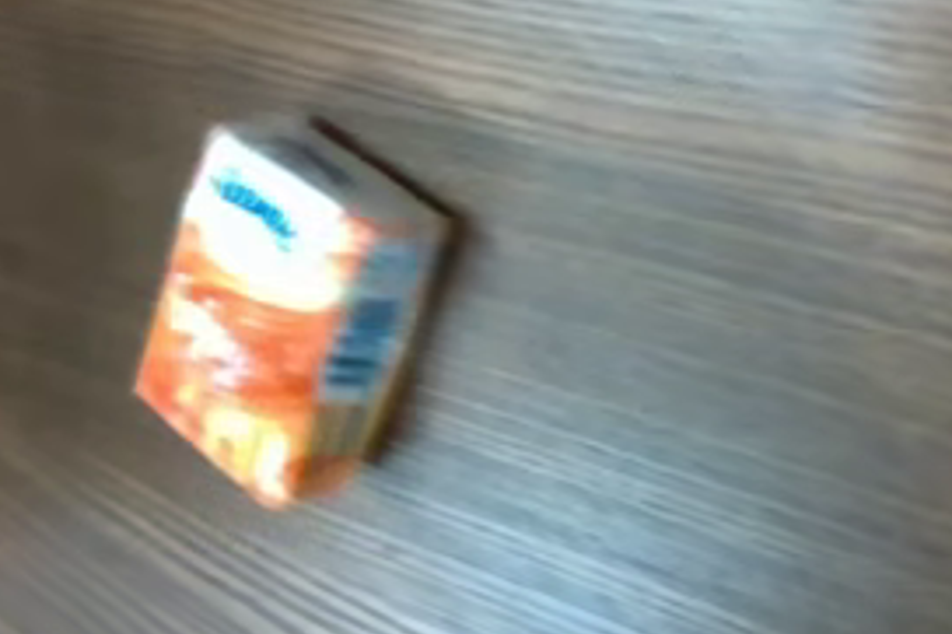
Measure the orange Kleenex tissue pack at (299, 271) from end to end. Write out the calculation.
Real size ≈ 7.7 cm
Opposite edges: (233, 479), (342, 142)
Apparent size = √((342 − 233)² + (479 − 142)²) = 354 px
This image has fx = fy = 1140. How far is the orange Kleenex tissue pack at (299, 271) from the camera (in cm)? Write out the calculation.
Depth = focal length × real size / apparent size = 1140 × 7.7 / 354 = 24.8 cm
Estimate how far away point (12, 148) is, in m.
0.32
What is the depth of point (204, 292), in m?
0.24
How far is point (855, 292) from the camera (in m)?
0.20
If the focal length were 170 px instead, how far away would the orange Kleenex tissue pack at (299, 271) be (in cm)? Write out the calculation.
Depth = focal length × real size / apparent size = 170 × 7.7 / 354 = 3.7 cm
